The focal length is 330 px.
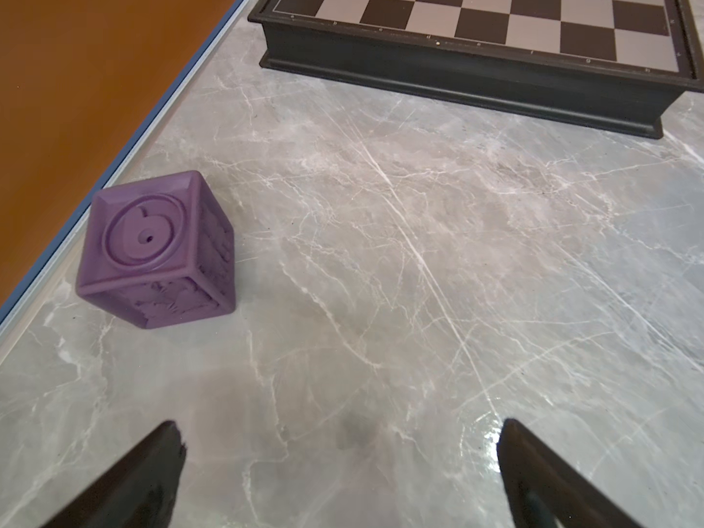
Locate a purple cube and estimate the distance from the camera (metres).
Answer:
(158, 249), 0.148 metres

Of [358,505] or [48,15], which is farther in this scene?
[48,15]

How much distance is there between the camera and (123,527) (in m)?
0.070

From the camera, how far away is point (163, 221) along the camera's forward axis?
154mm

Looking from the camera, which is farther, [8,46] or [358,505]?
[8,46]

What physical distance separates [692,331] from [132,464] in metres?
0.259

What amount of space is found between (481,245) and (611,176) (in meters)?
0.107

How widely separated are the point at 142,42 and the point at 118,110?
64 millimetres

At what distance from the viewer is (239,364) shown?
180 mm

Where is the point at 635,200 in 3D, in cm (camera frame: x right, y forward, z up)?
(18.5, 21.9, 3.9)

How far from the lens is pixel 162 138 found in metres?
0.250

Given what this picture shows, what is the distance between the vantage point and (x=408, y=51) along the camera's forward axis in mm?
234

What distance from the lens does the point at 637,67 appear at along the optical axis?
0.709ft

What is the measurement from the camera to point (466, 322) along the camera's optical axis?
188 millimetres

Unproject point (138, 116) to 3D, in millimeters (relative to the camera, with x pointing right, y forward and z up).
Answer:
(-199, 292, 128)

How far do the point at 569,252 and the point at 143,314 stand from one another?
0.815 ft

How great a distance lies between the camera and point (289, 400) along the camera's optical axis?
17.3 centimetres

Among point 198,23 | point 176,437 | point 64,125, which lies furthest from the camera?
point 198,23
